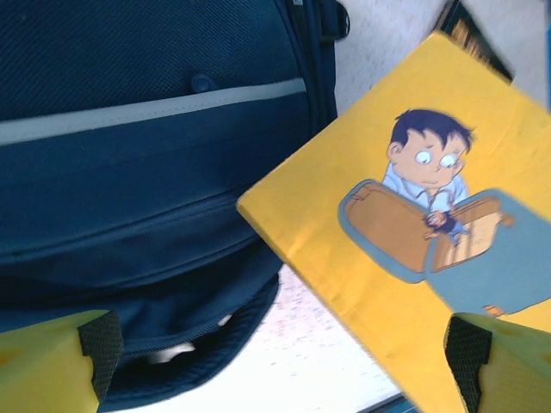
- Fingertips to the cartoon boy at (425, 158), what's the distance in millimetres? No need to be exact. Return JSON.
- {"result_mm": 120}
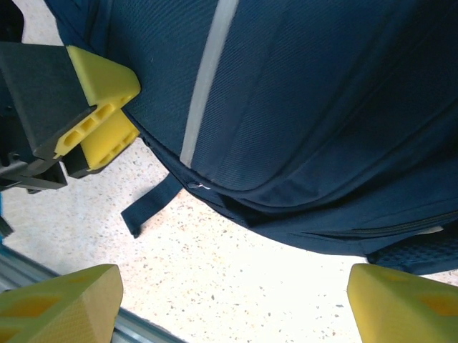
- Fingertips to the dark strap at (150, 204), what's the distance in millimetres? No need to be exact. Return JSON.
- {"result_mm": 232}
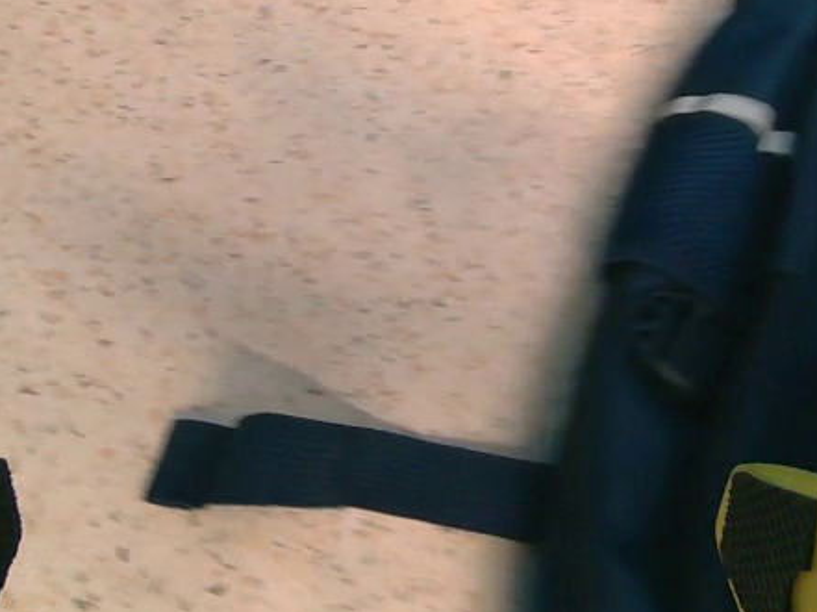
- Fingertips to the loose dark strap at (352, 466), what's the distance in millimetres? No need to be exact. Return JSON.
- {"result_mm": 130}
